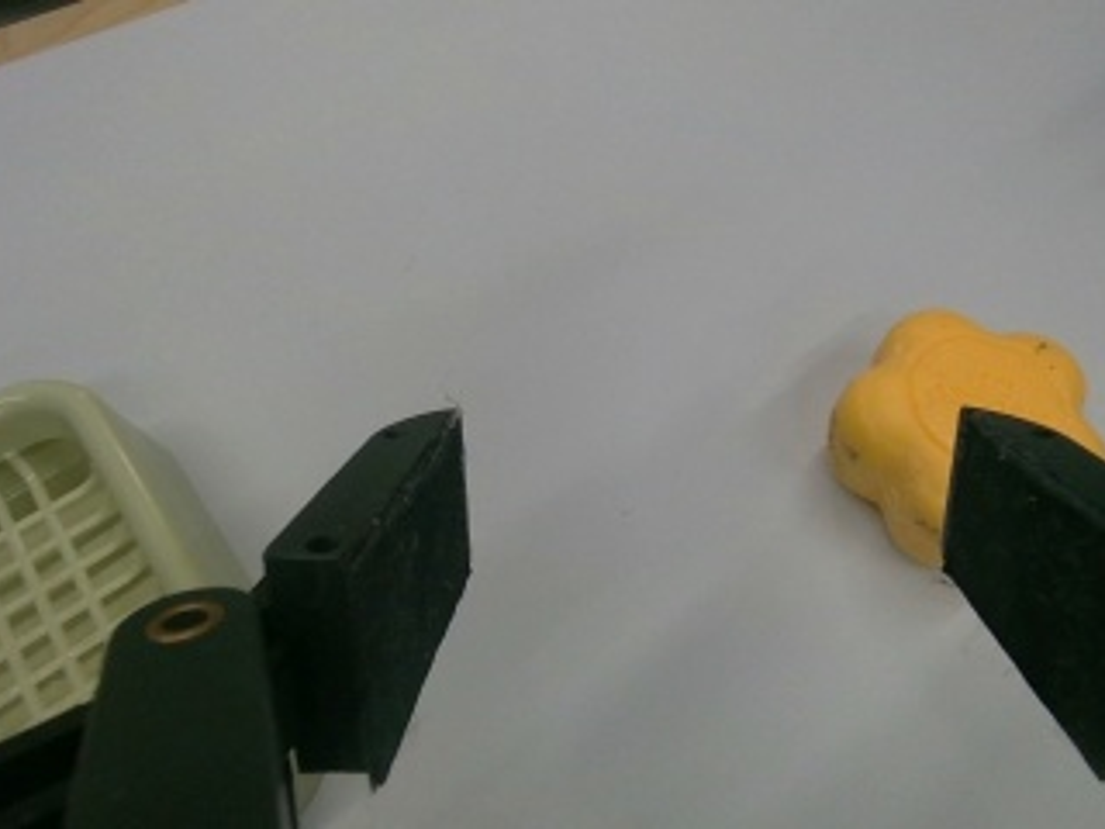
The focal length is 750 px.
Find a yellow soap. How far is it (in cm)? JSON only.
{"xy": [947, 367], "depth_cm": 18.0}
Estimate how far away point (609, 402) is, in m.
0.217
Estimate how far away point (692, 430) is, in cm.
21.2
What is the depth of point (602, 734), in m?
0.171
